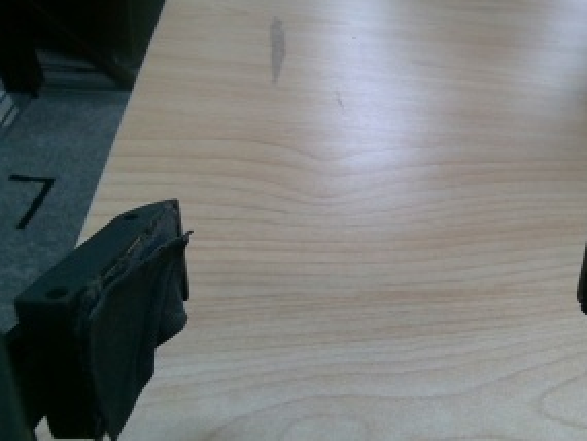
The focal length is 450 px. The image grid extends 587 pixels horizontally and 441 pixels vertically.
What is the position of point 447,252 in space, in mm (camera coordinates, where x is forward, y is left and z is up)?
(171, -61, -13)

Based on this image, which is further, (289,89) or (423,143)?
(289,89)

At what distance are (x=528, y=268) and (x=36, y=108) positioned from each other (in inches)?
60.98

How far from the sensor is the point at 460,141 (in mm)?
227

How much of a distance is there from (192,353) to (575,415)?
0.386 ft

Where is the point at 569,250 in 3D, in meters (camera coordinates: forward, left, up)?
(0.177, -0.116, -0.013)

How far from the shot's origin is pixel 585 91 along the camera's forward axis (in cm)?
28.2

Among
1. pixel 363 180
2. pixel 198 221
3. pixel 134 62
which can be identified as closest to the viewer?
pixel 198 221

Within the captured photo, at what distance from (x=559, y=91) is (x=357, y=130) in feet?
0.52

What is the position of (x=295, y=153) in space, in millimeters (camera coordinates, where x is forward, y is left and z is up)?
(208, -1, 31)

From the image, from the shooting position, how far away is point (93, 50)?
1.41 metres

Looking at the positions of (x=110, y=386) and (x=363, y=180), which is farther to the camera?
(x=363, y=180)

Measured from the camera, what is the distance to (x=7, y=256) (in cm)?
102.5

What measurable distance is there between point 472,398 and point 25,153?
54.62 inches

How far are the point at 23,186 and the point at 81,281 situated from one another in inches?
50.56

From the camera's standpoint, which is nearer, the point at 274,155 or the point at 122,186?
the point at 122,186

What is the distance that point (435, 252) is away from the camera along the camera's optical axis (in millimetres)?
171

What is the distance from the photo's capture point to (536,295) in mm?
159

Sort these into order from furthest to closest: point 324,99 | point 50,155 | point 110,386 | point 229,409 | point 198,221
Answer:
point 50,155, point 324,99, point 198,221, point 229,409, point 110,386

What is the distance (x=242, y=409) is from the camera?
0.13 m

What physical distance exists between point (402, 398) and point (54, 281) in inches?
3.98

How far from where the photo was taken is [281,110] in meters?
0.23

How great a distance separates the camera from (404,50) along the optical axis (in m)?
0.30
